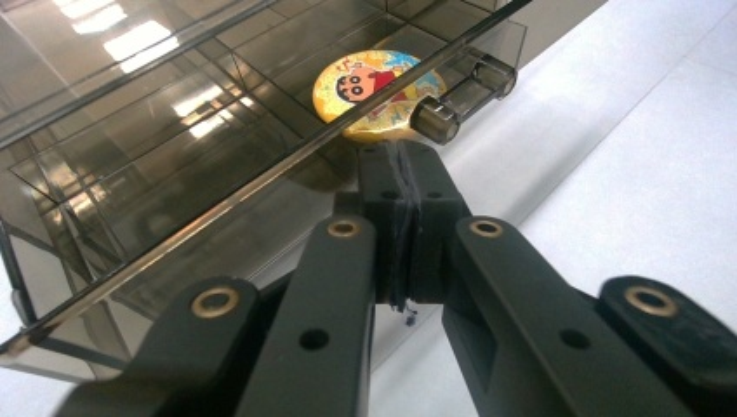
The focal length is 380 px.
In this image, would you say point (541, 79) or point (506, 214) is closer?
point (506, 214)

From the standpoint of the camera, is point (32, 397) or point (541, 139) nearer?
point (32, 397)

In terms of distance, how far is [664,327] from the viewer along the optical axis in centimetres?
5.7

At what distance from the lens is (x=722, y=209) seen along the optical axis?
17.5cm

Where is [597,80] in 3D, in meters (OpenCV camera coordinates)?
(0.140, -0.078, 0.229)

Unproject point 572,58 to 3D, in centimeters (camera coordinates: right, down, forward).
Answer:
(13.2, -9.8, 24.3)

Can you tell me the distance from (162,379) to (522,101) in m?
0.229

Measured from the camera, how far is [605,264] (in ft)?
0.540

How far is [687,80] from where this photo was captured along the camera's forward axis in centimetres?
22.3

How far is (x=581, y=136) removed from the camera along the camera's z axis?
0.676ft

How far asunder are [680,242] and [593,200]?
39 millimetres

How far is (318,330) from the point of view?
0.180 feet

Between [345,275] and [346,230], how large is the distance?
0.057ft

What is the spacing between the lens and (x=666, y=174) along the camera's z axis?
7.40 inches

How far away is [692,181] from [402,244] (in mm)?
180

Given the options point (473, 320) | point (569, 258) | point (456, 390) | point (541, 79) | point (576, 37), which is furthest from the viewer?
point (576, 37)

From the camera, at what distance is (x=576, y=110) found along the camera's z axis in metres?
0.217
